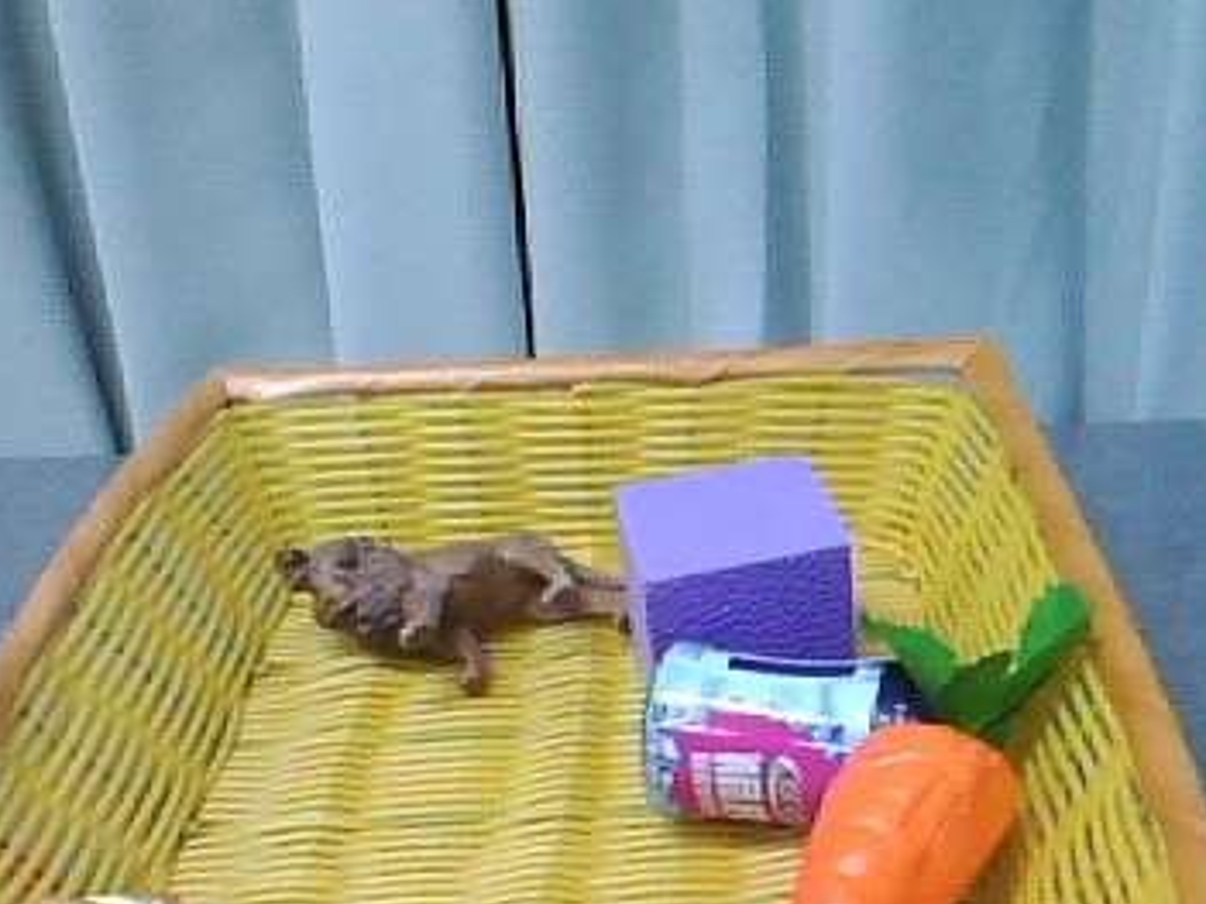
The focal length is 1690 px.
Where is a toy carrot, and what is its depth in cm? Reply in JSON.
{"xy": [922, 806], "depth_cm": 37.3}
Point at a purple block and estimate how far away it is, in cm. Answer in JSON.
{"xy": [740, 555], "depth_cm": 46.8}
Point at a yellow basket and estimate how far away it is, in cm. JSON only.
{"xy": [441, 864], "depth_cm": 45.7}
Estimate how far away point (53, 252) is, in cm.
73.7
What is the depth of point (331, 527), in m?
0.604
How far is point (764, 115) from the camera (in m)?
0.681
